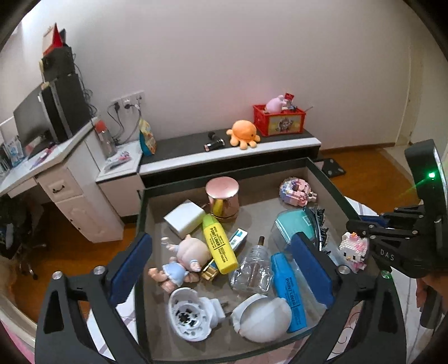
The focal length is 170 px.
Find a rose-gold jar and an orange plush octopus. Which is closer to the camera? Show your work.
Rose-gold jar: at (221, 190), depth ≈ 23.3 cm
Orange plush octopus: at (243, 132), depth ≈ 95.1 cm
Depths: 23.3 < 95.1
Closer to the camera: rose-gold jar
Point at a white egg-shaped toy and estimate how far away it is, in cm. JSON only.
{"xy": [262, 319], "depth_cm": 10.0}
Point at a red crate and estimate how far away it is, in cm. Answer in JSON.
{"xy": [288, 121], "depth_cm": 103.6}
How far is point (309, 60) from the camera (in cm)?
93.3
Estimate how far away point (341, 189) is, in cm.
118.5
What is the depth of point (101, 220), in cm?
86.4
